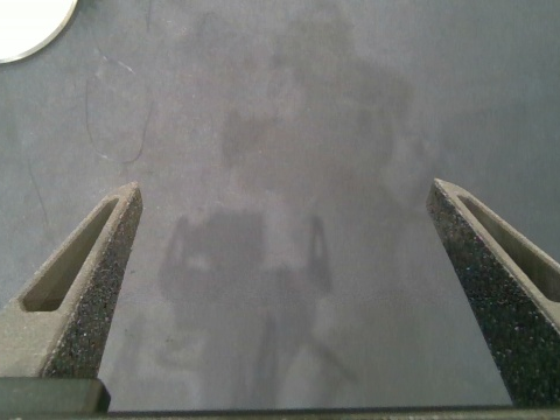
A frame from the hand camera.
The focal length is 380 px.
**Question:** Along the viewing direction, how far away is the spot at <254, 238>, in meters? Roughly is fine. Number only.
**Answer:** 0.29

**Question:** depth of the spot at <214, 293>
I need it in meters. Roughly is fine. Number only.
**Answer:** 0.29

**Question:** What's the distance between the spot at <323, 173> and the spot at <254, 238>, in meters? Roughly is fine. Number only.
**Answer:** 0.07

**Question:** What distance separates the spot at <117, 210> from the camera, in meters? Roughly is fine. Number only.
**Answer:** 0.10

**Question:** Camera distance of the spot at <323, 173>, in meters? Roughly is fine. Number only.
**Answer:** 0.30

**Question:** Tell me the distance from the viewpoint to the spot at <343, 382>. I need it in meters. Roughly is fine. Number only.
**Answer:** 0.30

**Question:** Compute the norm of the vector from the spot at <117, 210> to the spot at <426, 91>. I need it in meters. Roughly is fine. Number only.
**Answer:** 0.27

